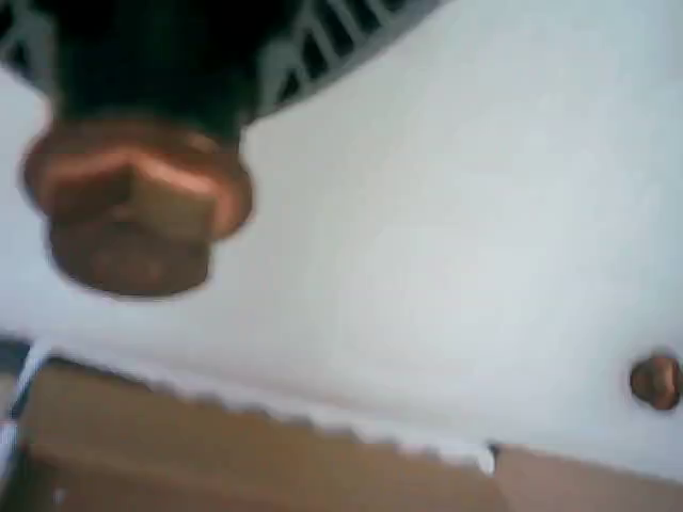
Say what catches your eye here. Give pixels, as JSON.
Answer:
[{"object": "sleeved bolt", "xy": [139, 204]}]

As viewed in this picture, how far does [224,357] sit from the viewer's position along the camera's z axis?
11.86 inches
